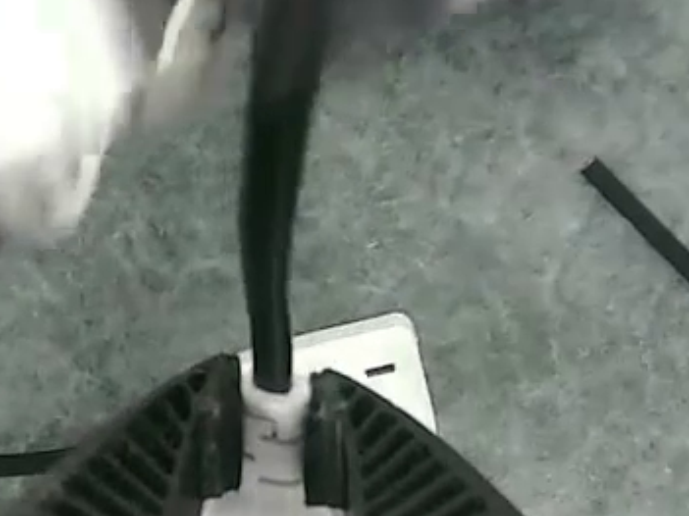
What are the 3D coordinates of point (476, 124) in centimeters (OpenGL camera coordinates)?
(3.5, 3.6, -24.1)

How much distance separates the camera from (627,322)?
24.9 cm

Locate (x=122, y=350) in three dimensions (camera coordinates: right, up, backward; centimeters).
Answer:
(-5.8, -2.4, -23.0)

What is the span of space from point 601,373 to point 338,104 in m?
0.103

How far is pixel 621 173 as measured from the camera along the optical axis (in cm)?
24.7

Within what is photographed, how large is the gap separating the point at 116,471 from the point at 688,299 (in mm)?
189

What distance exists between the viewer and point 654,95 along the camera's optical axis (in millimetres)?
248

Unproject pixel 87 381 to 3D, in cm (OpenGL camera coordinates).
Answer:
(-6.7, -3.2, -22.9)

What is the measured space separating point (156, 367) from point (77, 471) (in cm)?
13.0

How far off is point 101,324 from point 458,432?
3.91 inches

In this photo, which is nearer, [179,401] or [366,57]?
[179,401]

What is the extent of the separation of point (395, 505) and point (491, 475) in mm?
148

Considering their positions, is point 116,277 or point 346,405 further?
point 116,277

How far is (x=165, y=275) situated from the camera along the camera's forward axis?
0.230 m

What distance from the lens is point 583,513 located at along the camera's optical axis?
0.804 feet

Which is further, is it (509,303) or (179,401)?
(509,303)

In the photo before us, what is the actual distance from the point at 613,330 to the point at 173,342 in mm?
119

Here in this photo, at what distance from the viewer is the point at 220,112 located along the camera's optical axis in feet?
0.758

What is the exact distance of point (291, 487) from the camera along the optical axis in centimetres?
13.5

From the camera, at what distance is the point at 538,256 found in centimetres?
24.5

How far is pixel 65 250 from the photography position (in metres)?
0.227
